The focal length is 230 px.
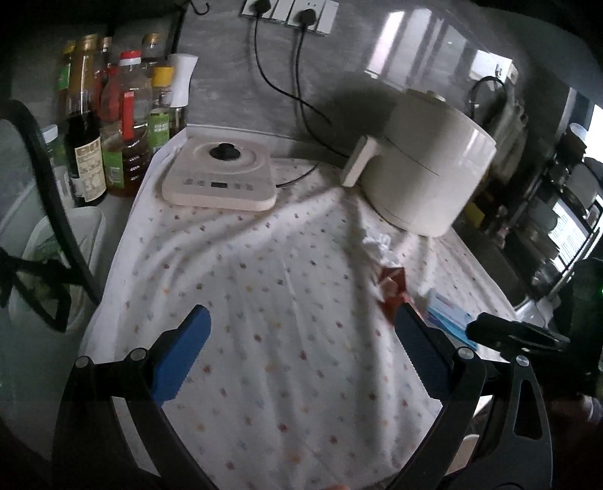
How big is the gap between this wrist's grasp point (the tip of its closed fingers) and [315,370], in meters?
0.104

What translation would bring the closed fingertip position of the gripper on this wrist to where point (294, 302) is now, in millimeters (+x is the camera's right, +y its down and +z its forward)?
(-7, 30, 111)

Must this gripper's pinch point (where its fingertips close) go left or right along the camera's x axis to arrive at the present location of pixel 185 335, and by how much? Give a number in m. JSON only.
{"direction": "left", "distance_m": 0.047}

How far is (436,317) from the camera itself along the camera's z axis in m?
0.247

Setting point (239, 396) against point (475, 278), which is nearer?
point (239, 396)

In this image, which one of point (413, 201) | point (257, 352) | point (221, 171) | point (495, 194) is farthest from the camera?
point (495, 194)

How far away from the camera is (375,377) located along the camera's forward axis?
0.192 m

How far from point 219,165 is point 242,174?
4.6cm

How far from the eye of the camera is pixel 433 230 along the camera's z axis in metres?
0.417

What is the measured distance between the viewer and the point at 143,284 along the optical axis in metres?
0.194

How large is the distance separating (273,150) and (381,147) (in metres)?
0.234

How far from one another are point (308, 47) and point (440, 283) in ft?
1.669

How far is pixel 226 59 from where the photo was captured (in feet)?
1.070

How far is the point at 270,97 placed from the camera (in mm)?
411

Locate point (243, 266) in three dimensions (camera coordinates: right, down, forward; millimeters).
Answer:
(-65, 28, 254)

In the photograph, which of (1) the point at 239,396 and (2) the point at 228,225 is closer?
(1) the point at 239,396

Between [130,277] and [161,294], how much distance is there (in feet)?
0.140

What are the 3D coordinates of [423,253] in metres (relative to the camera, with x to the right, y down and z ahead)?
(0.224, 0.022, 0.385)

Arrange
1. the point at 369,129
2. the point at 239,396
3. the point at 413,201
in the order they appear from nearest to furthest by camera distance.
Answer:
the point at 239,396, the point at 413,201, the point at 369,129

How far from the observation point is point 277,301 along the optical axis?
0.235 meters

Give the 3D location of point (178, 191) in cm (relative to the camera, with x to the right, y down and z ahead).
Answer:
(-16.8, -6.9, 28.0)

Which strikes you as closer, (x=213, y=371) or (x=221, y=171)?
(x=213, y=371)

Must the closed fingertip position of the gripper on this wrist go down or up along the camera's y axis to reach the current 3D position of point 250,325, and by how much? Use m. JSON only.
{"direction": "down", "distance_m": 0.045}

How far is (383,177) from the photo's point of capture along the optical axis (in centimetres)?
40.7

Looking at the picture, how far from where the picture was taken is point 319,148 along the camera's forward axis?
0.510 meters

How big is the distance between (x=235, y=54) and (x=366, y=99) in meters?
0.305

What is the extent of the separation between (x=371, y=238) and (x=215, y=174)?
0.252m
